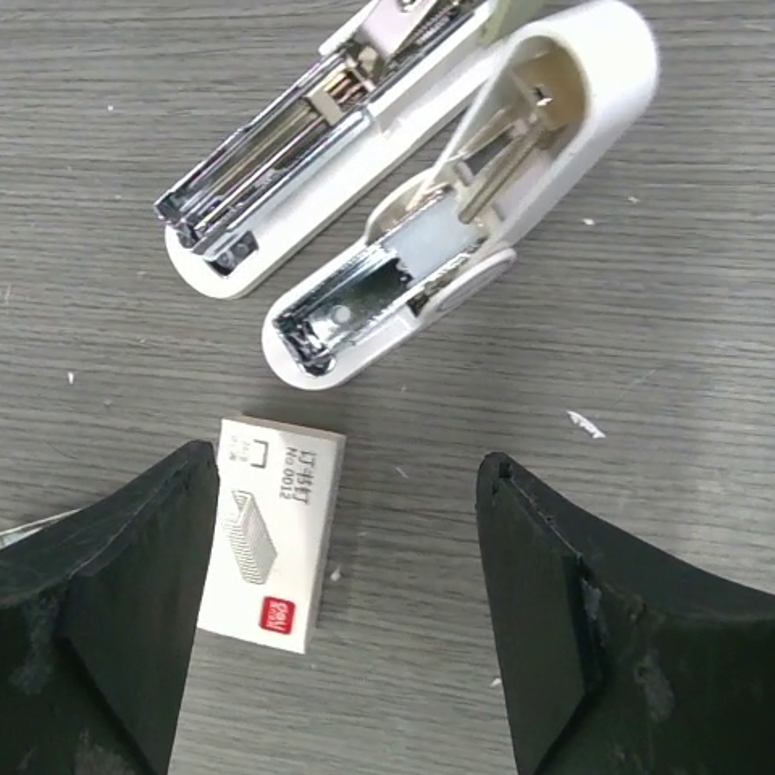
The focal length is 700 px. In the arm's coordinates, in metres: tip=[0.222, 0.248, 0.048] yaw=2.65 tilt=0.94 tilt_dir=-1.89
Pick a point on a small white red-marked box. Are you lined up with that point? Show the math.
Small white red-marked box: pixel (280, 460)
Going straight down, the gripper lands at: (377, 459)
Error right in the picture ≈ -0.021 m
Error up in the picture ≈ 0.000 m
Picture right, in the arm's axes = (cos(yaw), sin(yaw)) = (cos(2.65), sin(2.65)) = (-0.882, 0.472)
Picture up, in the arm's axes = (-sin(yaw), cos(yaw)) = (-0.472, -0.882)
Move = error right * picture right + error up * picture up = -0.021 * (-0.882, 0.472) + 0.000 * (-0.472, -0.882) = (0.019, -0.010) m
Goal = tip + move = (0.222, 0.248) + (0.019, -0.010) = (0.241, 0.238) m
Distance to move = sqrt(0.019^2 + (-0.010)^2) = 0.021 m
Lined up (within 0.02 m)? 0.021 >= 0.02, so no
